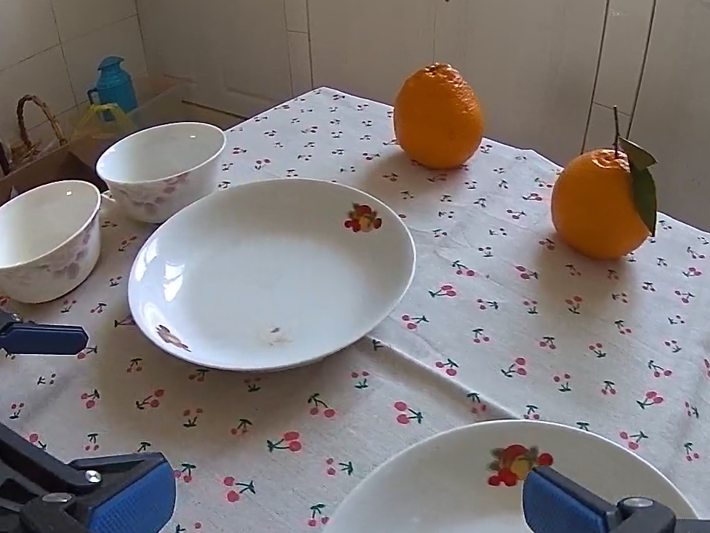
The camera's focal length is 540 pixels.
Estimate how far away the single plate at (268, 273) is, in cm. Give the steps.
Physical span ≈ 18.0 cm
Edge pixels: (128, 291), (416, 259)
Span in the image = sqrt((416 - 128)^2 + (291 - 259)^2) = 290 px
Distance from the camera = focal length * physical span / span in the image = 540 * 18.0 / 290 = 33.5 cm
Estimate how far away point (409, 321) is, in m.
0.34
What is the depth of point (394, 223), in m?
0.35
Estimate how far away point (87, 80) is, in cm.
159.0
